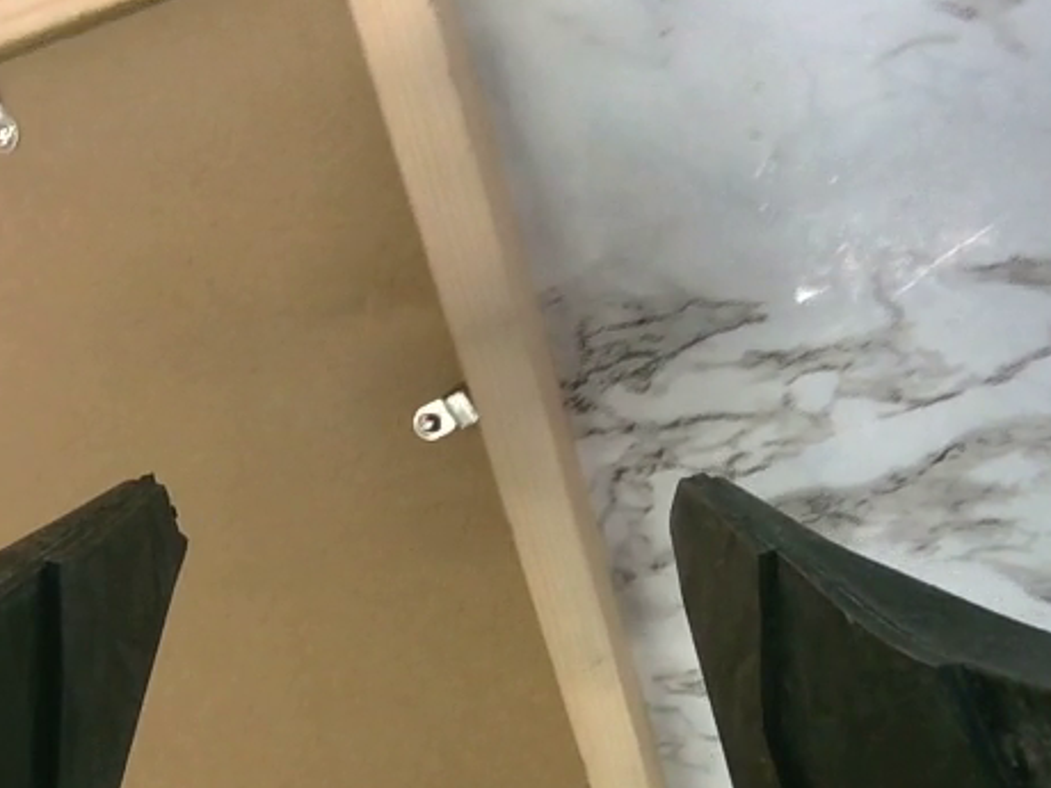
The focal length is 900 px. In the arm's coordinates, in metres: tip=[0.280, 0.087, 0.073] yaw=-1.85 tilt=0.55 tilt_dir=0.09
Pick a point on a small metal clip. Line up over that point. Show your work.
Small metal clip: at (451, 412)
Where the gripper would land: (481, 393)
Gap right in the picture ~ -0.008 m
Gap up in the picture ~ -0.006 m
Picture right, in the arm's axes = (cos(yaw), sin(yaw)) = (cos(-1.85), sin(-1.85)) = (-0.276, -0.961)
Picture up, in the arm's axes = (-sin(yaw), cos(yaw)) = (0.961, -0.276)
Move = gap right * picture right + gap up * picture up = -0.008 * (-0.276, -0.961) + (-0.006) * (0.961, -0.276) = (-0.004, 0.009) m
Target = tip + move = (0.280, 0.087) + (-0.004, 0.009) = (0.276, 0.096) m
Distance to move = sqrt((-0.004)**2 + 0.009**2) = 0.010 m
Lined up before the move (within 0.02 m)? 0.010 < 0.02, so yes
